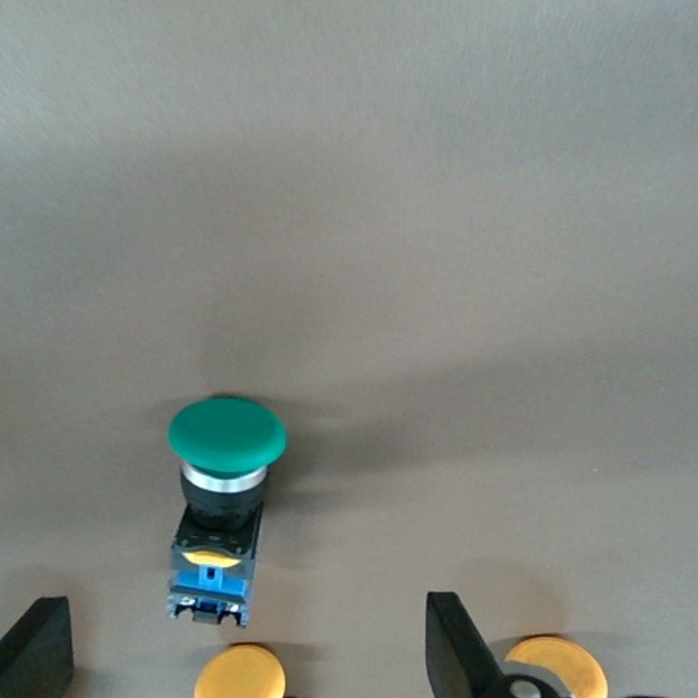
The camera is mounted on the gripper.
As pictured, are the gripper fingers to the left or the right of the green button at pixel x=220, y=435? Right
Estimate from the photo: is the yellow-capped button at pixel x=242, y=684 more than 0.2 metres from the gripper's fingertips in a straight line? Reply YES or NO. NO
Which way, up or down in the image, would the green button at pixel x=220, y=435 have to slide to end up at the yellow-capped button at pixel x=242, y=684? Down
Would the fingertips move past the green button at pixel x=220, y=435 with the gripper advancing 0.01 metres? Reply YES or NO. NO
